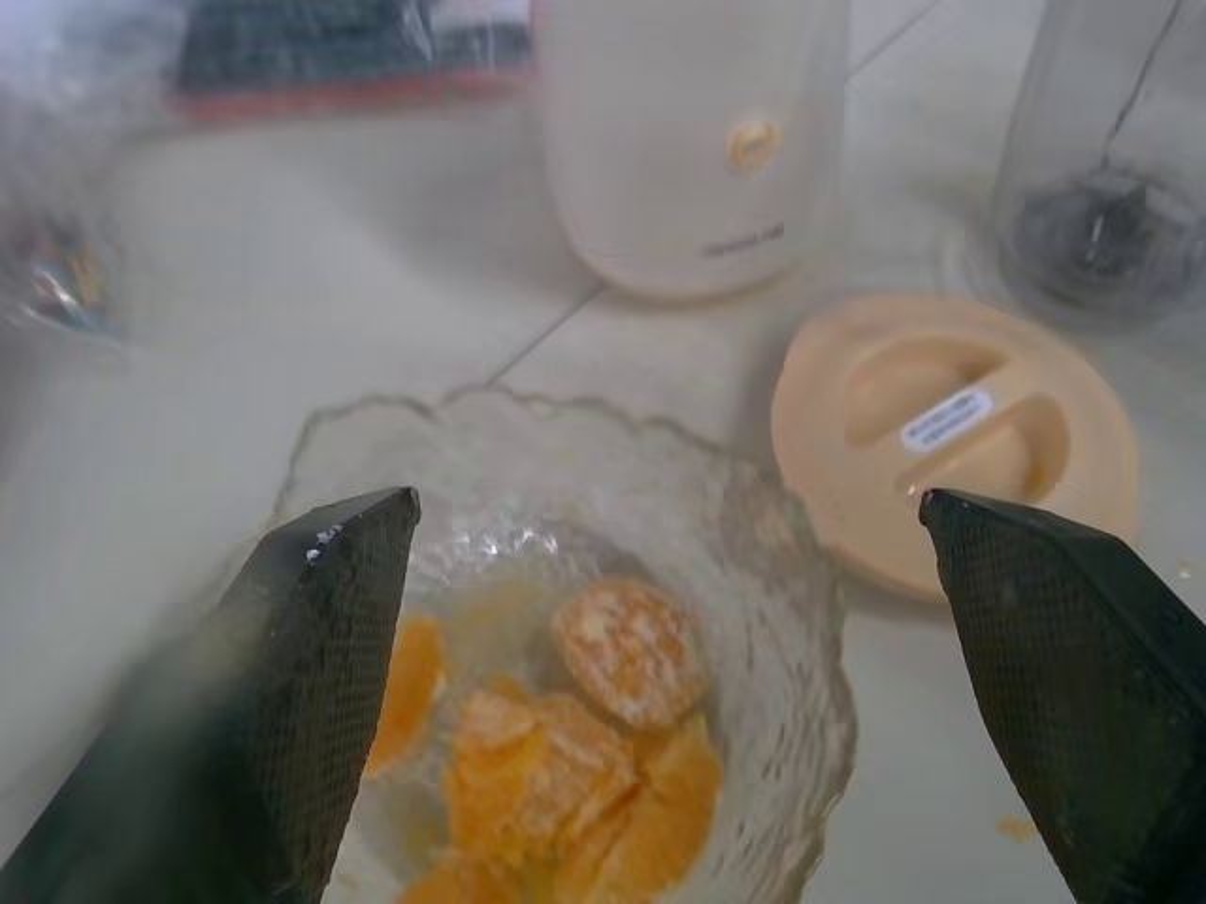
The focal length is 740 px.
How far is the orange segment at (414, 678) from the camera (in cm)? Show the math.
True span: about 4.6 cm
Endpoints: (395, 760), (429, 619)
Apparent span = sqrt((429 - 395)^2 + (760 - 619)^2) = 145 px
Distance from the camera = focal length * true span / apparent span = 740 * 4.6 / 145 = 23.5 cm
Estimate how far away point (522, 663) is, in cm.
24.2
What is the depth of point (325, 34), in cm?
41.9
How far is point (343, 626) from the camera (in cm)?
7.3
